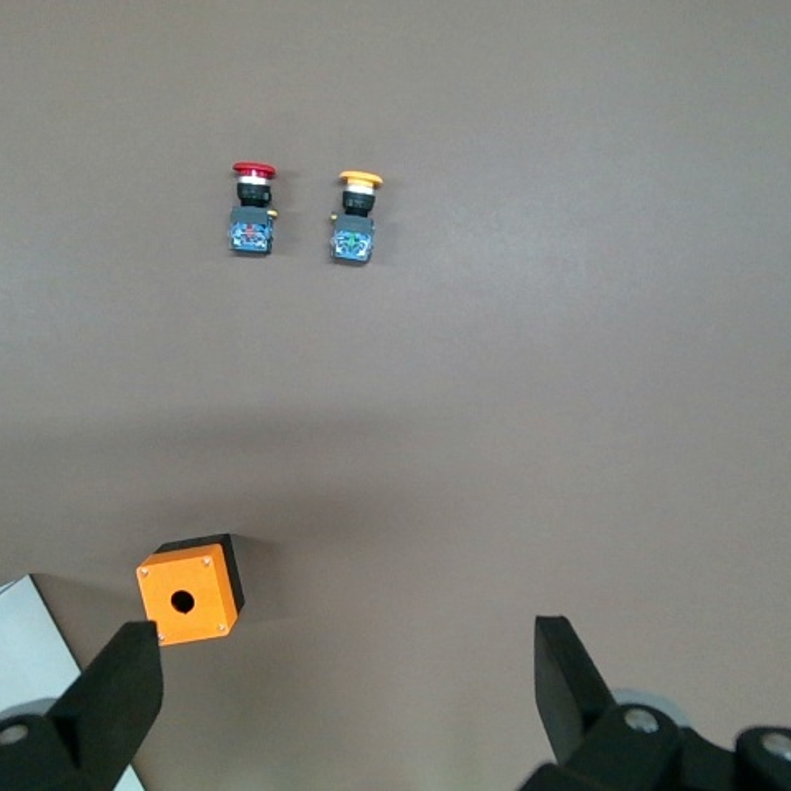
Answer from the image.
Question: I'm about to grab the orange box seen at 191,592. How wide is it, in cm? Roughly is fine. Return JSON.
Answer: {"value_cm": 9}

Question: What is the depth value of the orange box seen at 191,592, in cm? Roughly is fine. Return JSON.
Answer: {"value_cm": 58}

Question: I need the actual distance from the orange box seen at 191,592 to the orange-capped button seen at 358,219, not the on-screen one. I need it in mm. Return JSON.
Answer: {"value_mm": 367}

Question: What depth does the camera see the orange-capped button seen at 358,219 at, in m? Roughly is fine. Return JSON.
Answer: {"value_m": 0.57}

